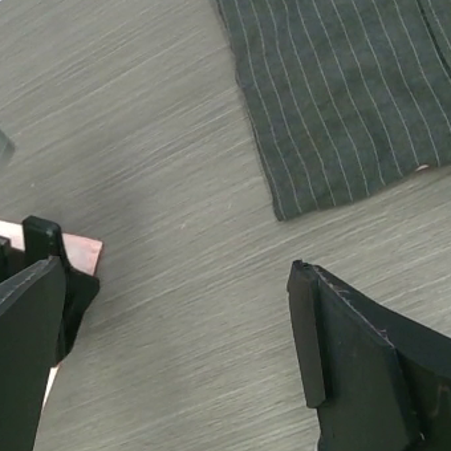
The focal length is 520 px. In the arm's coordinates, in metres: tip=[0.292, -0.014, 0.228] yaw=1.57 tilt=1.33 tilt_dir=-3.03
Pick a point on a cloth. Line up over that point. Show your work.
Cloth: pixel (410, 33)
Going straight down, the gripper lands at: (319, 373)
Gap right in the picture ~ 0.089 m
Gap up in the picture ~ 0.202 m
Picture right, in the arm's axes = (cos(yaw), sin(yaw)) = (cos(1.57), sin(1.57)) = (0.001, 1.000)
Picture up, in the arm's axes = (-sin(yaw), cos(yaw)) = (-1.000, 0.001)
Move = gap right * picture right + gap up * picture up = 0.089 * (0.001, 1.000) + 0.202 * (-1.000, 0.001) = (-0.202, 0.089) m
Target = tip + move = (0.292, -0.014) + (-0.202, 0.089) = (0.090, 0.075) m
Distance to move = sqrt((-0.202)**2 + 0.089**2) = 0.221 m
Lined up before the move (within 0.02 m)? 0.221 >= 0.02, so no
